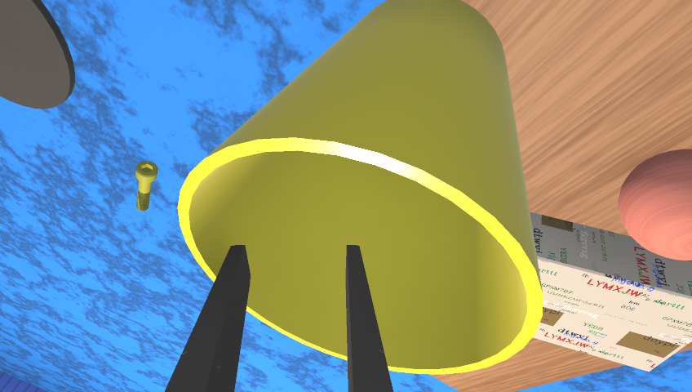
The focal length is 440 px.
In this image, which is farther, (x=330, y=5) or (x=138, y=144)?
(x=138, y=144)

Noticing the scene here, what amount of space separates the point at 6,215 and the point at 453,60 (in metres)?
0.455

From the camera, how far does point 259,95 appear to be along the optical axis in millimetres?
210

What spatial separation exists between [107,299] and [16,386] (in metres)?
0.949

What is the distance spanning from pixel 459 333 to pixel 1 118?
32.6cm

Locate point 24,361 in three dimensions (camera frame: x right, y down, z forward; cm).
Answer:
(-67.9, 34.9, 92.6)

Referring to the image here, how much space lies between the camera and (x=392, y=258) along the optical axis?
157mm

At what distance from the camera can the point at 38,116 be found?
10.97 inches

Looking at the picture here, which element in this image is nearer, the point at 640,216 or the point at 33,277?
the point at 640,216

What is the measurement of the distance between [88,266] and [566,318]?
42.4 centimetres

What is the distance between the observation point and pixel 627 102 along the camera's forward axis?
0.158m

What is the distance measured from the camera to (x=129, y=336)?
0.559 m

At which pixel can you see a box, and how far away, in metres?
[610,294], 0.192 metres

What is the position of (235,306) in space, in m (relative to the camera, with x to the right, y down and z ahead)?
(-0.028, 0.028, 0.112)

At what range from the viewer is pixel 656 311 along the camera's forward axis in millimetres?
190

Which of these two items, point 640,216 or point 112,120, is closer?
point 640,216

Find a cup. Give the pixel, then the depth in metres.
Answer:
[411,238], 0.160 metres

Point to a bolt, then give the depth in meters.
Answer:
[145, 184], 0.279 meters

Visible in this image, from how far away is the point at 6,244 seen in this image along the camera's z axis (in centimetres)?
46.2

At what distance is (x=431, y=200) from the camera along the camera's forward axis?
168 millimetres

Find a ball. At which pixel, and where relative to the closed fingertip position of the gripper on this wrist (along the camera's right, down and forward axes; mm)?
[660,204], offset (119, -16, 17)
